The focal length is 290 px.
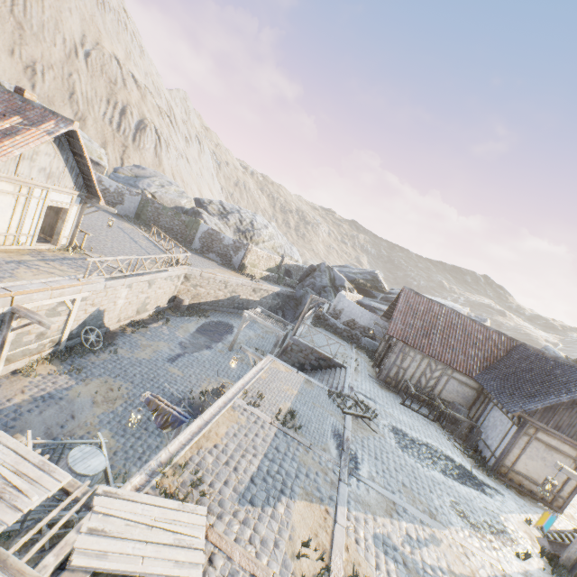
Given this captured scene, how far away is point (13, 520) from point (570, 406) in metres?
17.9

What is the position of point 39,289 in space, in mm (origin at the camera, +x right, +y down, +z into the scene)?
(-8958, 49, 10367)

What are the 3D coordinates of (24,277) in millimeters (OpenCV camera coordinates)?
(-9940, -425, 10875)

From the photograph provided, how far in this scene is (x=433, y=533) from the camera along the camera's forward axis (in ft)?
26.4

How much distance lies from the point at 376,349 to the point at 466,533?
15.1 meters

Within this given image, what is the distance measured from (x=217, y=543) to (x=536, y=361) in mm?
17788

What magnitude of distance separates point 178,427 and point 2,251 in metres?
11.0

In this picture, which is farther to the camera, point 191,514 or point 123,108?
point 123,108

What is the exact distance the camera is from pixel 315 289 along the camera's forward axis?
33938 mm

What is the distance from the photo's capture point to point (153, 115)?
200 ft

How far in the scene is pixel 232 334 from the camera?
23.1m

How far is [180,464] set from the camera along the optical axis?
6441 millimetres

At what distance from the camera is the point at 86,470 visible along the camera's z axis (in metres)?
6.93

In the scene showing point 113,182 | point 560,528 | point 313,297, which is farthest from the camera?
point 113,182

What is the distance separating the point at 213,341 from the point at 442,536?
52.9ft

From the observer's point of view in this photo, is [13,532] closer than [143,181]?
Yes

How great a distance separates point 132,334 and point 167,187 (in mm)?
23767

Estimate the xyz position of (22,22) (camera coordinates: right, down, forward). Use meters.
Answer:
(-41.15, -41.01, 44.56)

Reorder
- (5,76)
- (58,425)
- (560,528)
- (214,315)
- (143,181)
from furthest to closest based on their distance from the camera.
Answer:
(5,76), (143,181), (214,315), (560,528), (58,425)

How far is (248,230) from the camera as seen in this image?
3850cm

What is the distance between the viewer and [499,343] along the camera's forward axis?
60.4ft

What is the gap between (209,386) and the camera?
1542 cm
